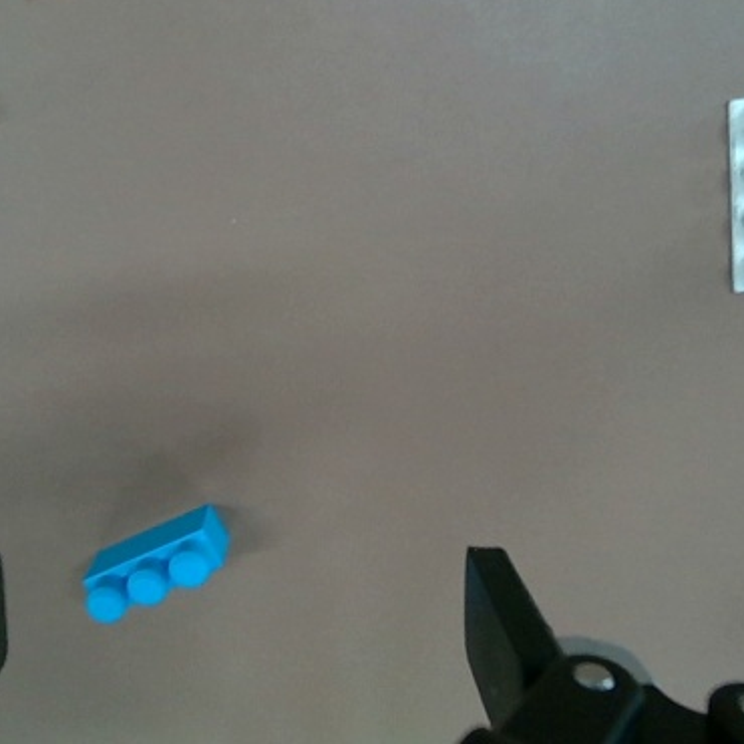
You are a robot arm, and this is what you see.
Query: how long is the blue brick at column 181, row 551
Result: 4 inches
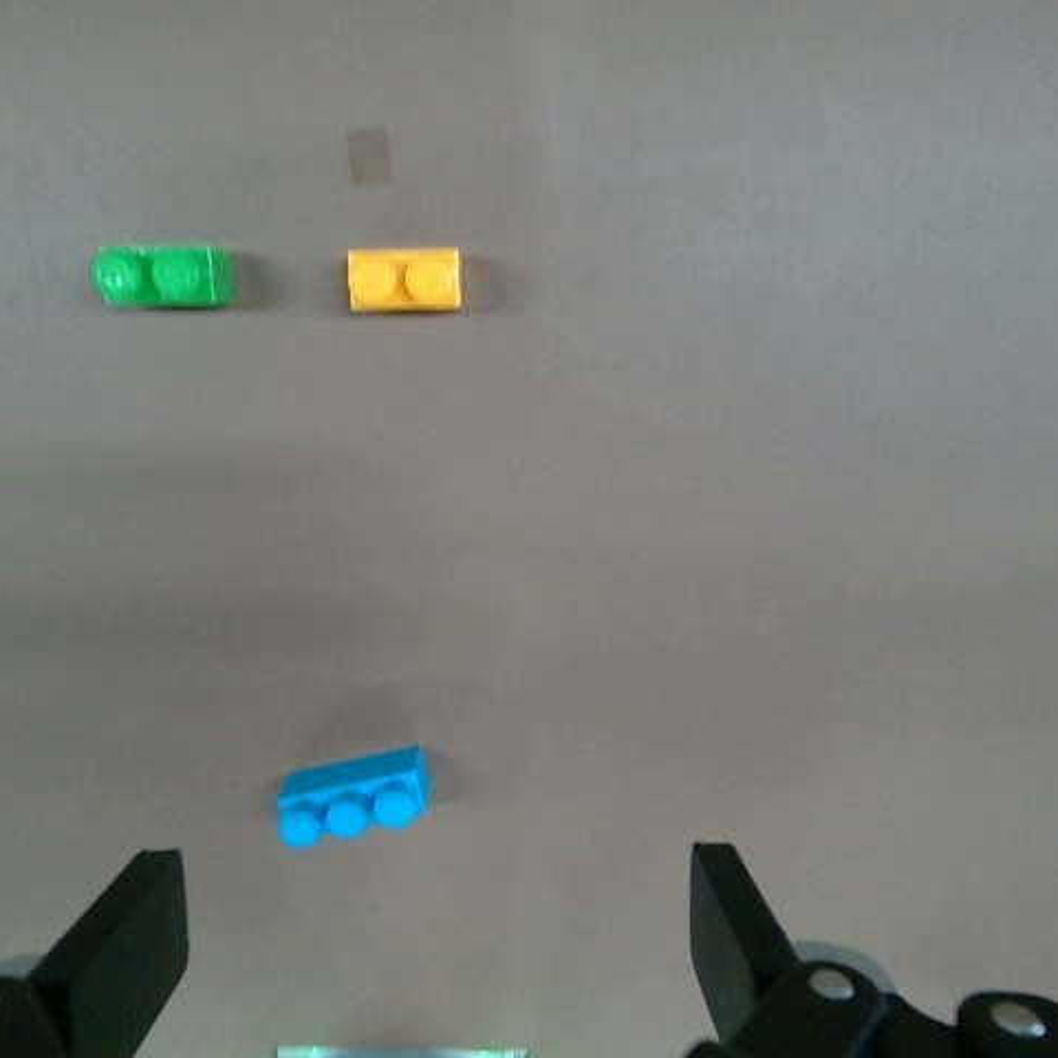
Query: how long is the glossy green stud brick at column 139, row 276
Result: 3 inches
